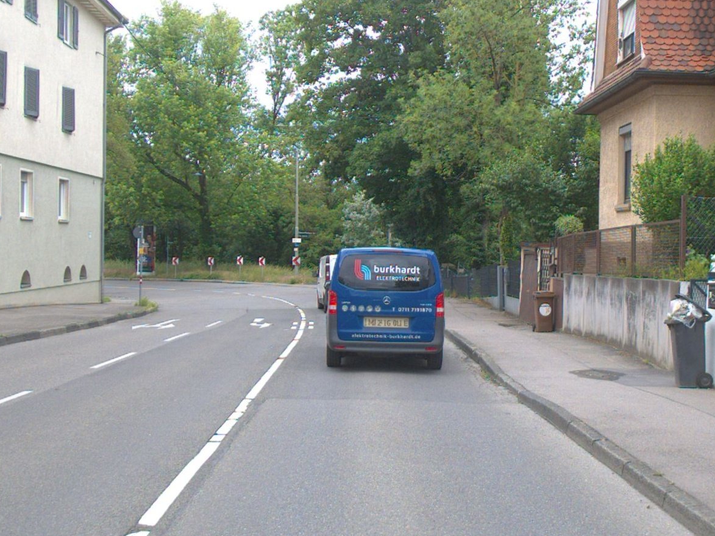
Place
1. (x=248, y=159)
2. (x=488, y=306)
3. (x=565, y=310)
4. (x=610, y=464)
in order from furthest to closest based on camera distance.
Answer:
(x=248, y=159)
(x=488, y=306)
(x=565, y=310)
(x=610, y=464)

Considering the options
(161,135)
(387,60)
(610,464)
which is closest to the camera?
(610,464)

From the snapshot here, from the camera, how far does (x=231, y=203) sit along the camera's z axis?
7358 centimetres

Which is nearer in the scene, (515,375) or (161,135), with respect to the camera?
(515,375)

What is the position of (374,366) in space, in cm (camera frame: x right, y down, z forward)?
(27, 149, 1567)

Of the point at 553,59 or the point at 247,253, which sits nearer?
the point at 553,59

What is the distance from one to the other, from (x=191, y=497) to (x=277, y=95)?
7390cm

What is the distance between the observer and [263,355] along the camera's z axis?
56.9ft

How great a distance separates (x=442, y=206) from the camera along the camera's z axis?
47258 millimetres

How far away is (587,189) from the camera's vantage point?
97.8ft

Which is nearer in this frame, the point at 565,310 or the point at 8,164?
the point at 565,310

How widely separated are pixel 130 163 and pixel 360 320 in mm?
45598

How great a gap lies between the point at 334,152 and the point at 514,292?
17.2m

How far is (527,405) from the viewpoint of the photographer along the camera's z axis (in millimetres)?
11442

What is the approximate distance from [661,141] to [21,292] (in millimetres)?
20113

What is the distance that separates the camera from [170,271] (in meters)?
74.6

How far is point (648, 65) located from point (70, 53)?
885 inches

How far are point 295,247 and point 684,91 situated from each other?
2143 inches

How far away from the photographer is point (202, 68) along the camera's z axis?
66106 millimetres

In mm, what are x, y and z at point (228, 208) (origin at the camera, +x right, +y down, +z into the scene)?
(-9461, -4219, 72695)

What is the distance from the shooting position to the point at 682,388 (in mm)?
12095

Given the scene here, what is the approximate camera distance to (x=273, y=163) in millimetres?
70975

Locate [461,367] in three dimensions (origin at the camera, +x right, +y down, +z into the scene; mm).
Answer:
(1668, 1536, 15805)
